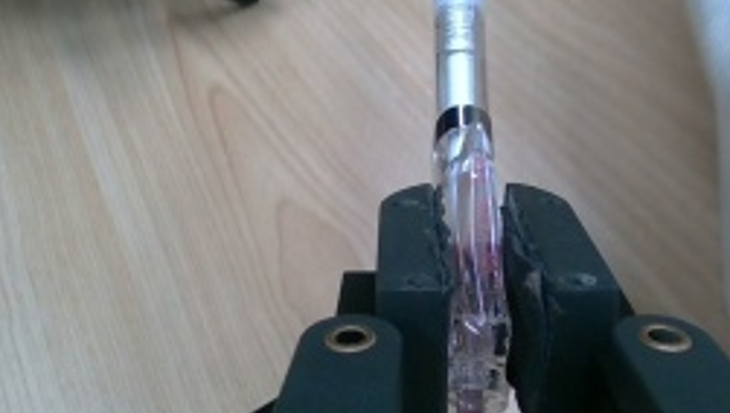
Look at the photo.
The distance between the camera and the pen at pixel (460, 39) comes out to 12.2 centimeters.
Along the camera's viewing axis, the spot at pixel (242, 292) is 17.6 centimeters out.
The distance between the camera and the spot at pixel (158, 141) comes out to 21.4 centimeters.
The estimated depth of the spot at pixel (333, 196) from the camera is 19.1 centimeters.
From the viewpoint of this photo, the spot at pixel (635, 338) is 6.9 centimeters away.
